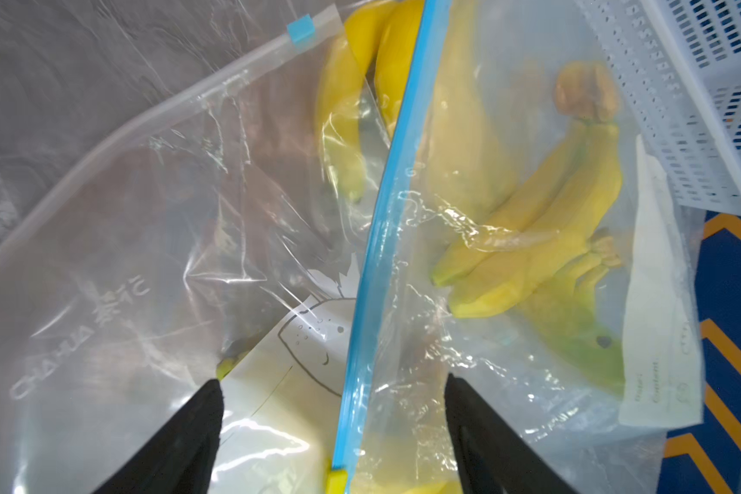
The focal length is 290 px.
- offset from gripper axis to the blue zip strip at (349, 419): Right 0.5 centimetres, then down 4.0 centimetres
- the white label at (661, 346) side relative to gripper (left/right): Right
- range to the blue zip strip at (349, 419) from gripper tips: 4.4 centimetres
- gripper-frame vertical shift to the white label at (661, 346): Down 3.0 centimetres
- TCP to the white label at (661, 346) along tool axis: 4.9 centimetres
